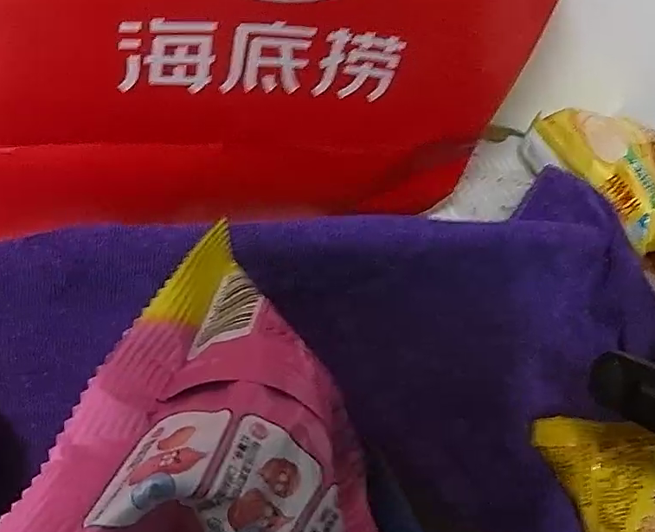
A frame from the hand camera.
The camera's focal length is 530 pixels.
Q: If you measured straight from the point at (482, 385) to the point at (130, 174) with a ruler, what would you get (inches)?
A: 6.4
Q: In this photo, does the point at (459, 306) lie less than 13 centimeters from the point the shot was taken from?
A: no
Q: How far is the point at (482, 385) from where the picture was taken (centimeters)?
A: 21.1
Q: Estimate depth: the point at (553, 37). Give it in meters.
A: 0.337
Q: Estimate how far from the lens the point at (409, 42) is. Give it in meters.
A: 0.173
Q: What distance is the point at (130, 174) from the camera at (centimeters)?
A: 18.5
